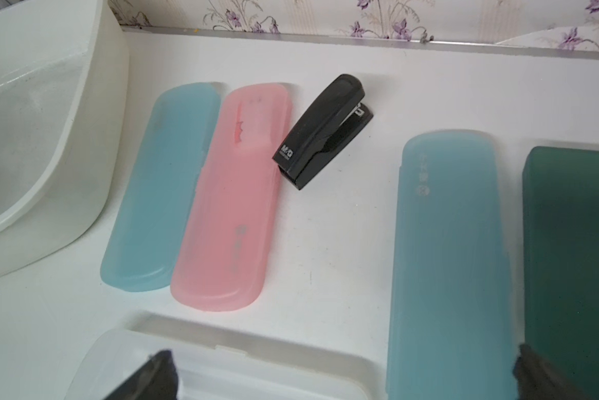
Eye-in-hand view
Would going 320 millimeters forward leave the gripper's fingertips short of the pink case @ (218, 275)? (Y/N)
N
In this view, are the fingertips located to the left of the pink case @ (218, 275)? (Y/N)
N
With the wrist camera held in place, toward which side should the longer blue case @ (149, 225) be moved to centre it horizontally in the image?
right
